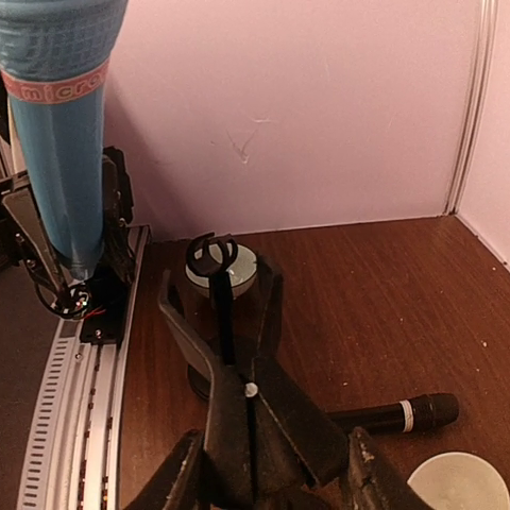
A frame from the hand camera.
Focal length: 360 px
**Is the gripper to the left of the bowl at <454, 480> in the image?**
Yes

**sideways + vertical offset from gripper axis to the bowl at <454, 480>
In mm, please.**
Right 189 mm, down 246 mm

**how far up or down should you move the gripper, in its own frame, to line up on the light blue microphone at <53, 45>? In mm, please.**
Up 106 mm

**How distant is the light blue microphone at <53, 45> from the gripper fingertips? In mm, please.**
121 mm

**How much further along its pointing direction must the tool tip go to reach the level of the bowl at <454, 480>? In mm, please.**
107 mm

